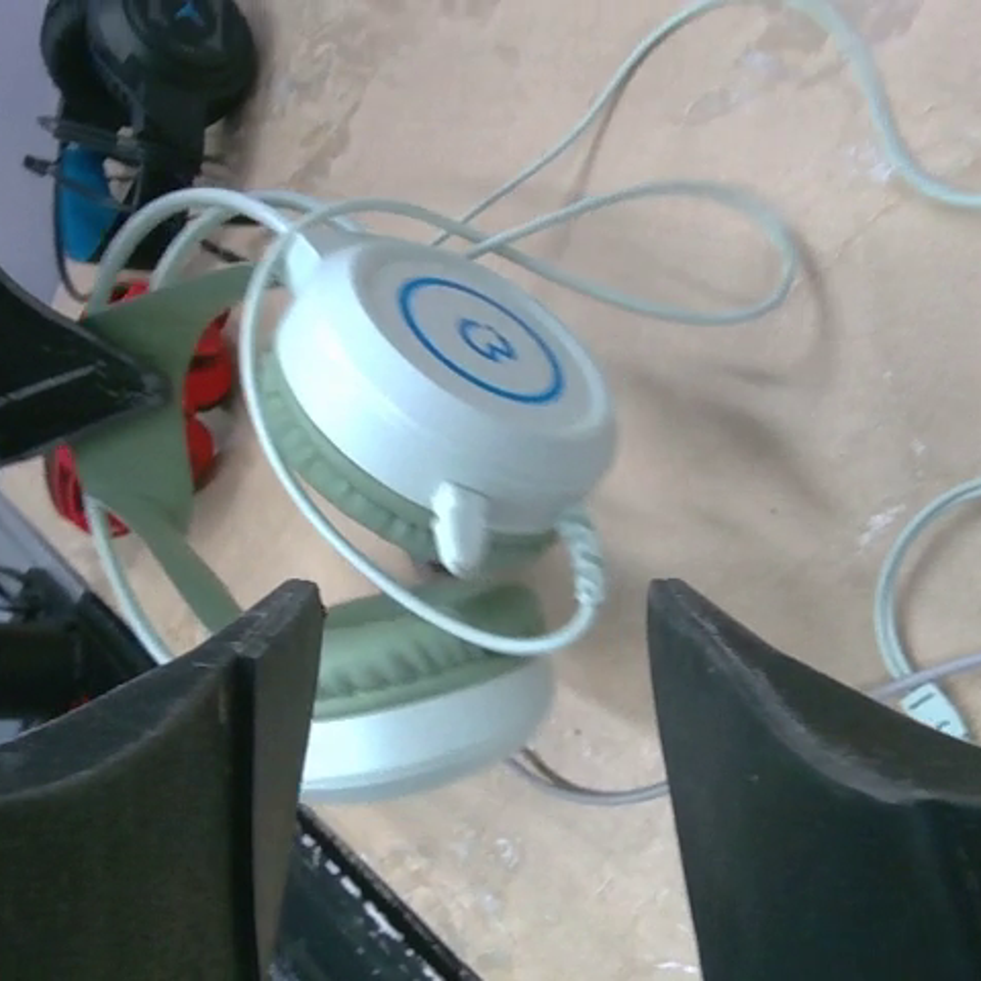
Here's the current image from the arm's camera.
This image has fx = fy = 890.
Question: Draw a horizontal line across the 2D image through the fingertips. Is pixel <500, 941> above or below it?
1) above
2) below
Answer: 2

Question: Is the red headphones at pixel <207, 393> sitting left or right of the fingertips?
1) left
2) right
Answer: 1

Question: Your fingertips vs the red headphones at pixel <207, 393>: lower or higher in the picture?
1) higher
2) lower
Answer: 2

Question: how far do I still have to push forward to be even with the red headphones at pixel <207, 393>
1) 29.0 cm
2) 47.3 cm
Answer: 1

